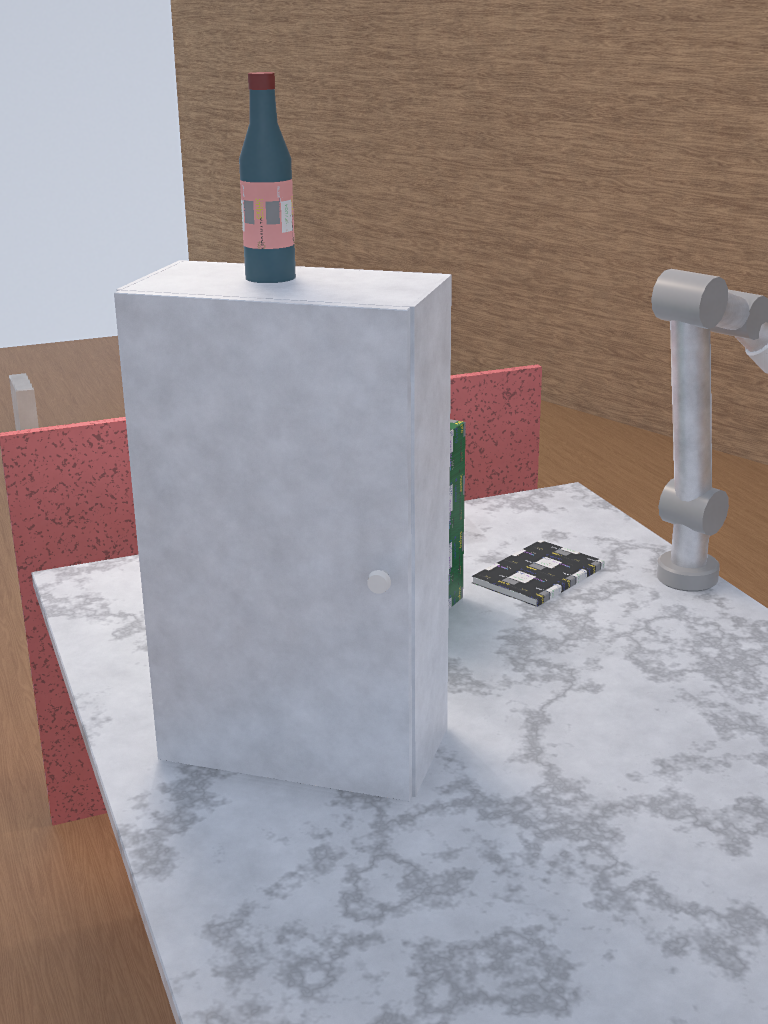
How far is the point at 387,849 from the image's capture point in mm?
1509

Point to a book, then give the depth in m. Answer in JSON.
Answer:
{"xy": [538, 572], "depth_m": 2.181}

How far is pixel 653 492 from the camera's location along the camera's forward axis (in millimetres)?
4348

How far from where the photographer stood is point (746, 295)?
88.23 inches

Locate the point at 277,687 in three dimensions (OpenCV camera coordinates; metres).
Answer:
(-0.133, 0.220, 1.585)

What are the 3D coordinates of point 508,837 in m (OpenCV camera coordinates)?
(0.150, 0.393, 1.528)

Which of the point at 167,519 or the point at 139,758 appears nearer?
the point at 167,519

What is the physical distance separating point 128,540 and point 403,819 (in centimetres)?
111.6

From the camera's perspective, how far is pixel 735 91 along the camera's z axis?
427.9 cm

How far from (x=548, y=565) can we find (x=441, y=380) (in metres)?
0.767

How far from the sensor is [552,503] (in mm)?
2504

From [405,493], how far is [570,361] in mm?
3831

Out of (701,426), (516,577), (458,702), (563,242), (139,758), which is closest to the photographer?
(139,758)

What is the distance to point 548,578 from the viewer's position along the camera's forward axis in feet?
7.081

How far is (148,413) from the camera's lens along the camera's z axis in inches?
58.67

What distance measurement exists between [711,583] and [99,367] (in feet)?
13.893

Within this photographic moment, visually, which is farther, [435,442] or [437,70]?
[437,70]

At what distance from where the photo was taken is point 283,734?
1610 mm
